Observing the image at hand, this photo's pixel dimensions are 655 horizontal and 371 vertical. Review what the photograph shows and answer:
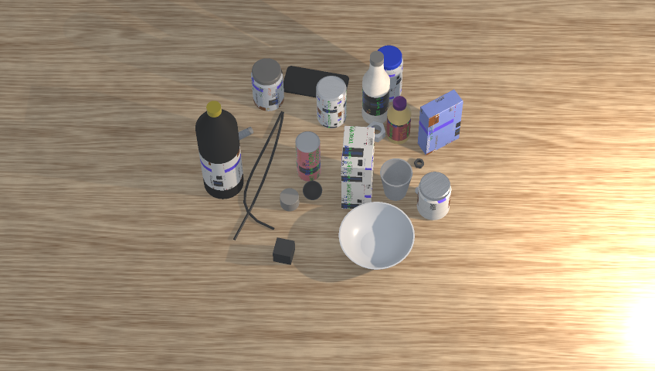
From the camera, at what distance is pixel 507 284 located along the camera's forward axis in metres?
3.469

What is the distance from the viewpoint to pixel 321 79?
11.745 feet

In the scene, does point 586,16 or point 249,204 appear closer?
point 249,204

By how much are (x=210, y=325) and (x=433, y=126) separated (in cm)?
64.2

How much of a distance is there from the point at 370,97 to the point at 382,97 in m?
0.027

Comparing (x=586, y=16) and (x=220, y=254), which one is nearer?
(x=220, y=254)

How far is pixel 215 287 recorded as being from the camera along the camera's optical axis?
3474 millimetres

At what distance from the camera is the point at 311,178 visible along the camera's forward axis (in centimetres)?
358.3

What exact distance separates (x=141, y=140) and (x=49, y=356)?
21.50 inches

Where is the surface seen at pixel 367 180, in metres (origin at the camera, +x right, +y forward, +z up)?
(0.084, 3.445, 0.011)

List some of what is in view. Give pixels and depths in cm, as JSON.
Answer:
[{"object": "jar", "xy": [267, 84], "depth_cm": 358.8}, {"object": "can", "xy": [308, 156], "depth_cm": 349.6}]

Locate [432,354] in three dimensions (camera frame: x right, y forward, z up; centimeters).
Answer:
(21.7, 339.4, -35.0)

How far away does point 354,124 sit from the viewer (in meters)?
3.666

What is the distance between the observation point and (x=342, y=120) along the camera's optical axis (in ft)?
11.976

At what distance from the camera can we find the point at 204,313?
3.445 meters

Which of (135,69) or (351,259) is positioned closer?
(351,259)

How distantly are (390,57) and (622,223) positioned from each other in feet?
2.033

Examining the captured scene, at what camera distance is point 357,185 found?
3.469m
